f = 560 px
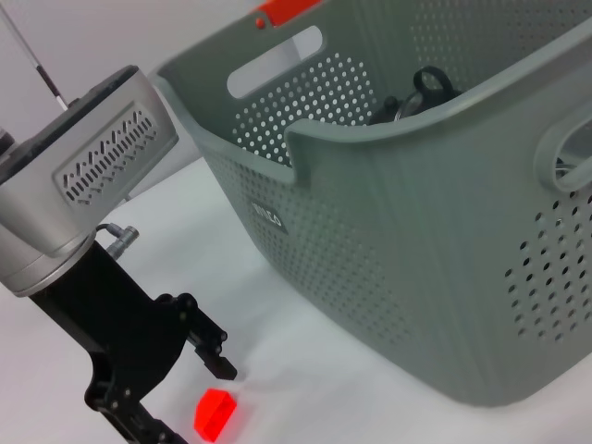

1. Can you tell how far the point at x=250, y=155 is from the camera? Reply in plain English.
The depth is 0.333 m.
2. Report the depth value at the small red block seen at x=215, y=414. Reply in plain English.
0.385 m from the camera.
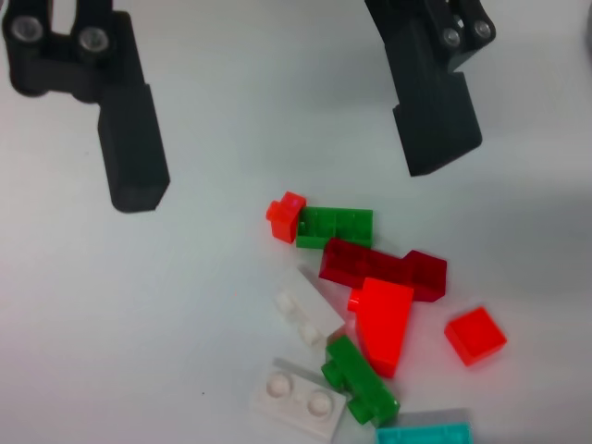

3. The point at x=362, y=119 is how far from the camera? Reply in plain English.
0.277 m.
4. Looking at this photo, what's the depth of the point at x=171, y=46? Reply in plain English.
It's 0.309 m away.
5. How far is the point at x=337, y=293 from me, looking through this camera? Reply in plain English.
0.227 m or so.
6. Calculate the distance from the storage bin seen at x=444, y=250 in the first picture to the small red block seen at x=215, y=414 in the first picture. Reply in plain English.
It comes to 0.223 m.
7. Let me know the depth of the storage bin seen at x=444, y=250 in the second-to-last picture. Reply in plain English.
Looks like 0.238 m.
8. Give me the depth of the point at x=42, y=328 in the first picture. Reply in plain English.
Close to 0.602 m.
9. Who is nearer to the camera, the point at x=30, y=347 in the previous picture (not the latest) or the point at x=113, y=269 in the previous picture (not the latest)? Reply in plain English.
The point at x=113, y=269 in the previous picture (not the latest) is nearer the lens.
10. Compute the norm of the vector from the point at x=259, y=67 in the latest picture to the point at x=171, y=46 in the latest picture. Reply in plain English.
It's about 0.052 m.
